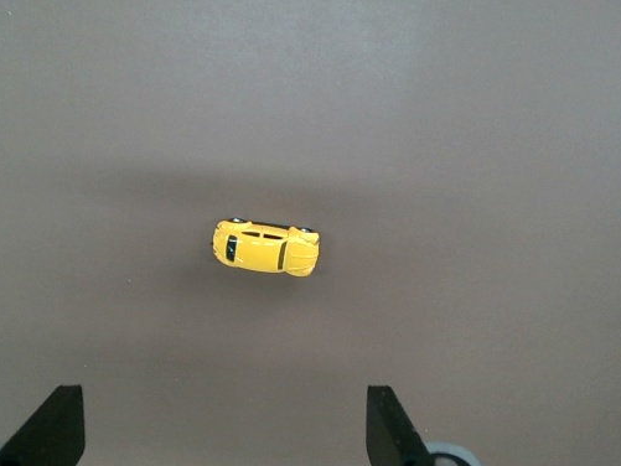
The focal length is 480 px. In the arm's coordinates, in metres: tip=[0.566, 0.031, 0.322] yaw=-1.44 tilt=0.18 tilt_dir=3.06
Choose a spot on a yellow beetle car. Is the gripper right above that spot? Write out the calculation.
Yellow beetle car: at (243, 244)
Going straight down, the gripper lands at: (259, 188)
Gap right in the image ~ -0.014 m
Gap up in the image ~ -0.048 m
Image right, in the arm's axes = (cos(yaw), sin(yaw)) = (cos(-1.44), sin(-1.44)) = (0.130, -0.991)
Image up, in the arm's axes = (-sin(yaw), cos(yaw)) = (0.991, 0.130)
Move = gap right * image right + gap up * image up = -0.014 * (0.130, -0.991) + (-0.048) * (0.991, 0.130) = (-0.049, 0.008) m
Target = tip + move = (0.566, 0.031) + (-0.049, 0.008) = (0.517, 0.039) m
Length of the move = sqrt((-0.049)**2 + 0.008**2) = 0.050 m
Lined up (within 0.02 m)? 0.050 >= 0.02, so no
